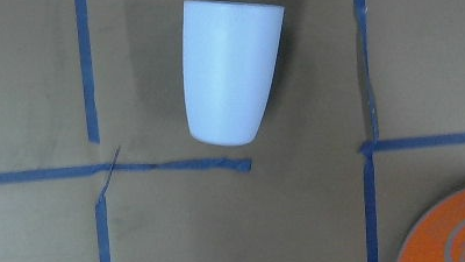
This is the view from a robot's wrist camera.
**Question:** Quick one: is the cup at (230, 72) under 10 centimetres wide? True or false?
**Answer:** True

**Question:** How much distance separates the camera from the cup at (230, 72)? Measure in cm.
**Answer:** 39.9

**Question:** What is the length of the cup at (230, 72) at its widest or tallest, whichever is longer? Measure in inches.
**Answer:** 4.2

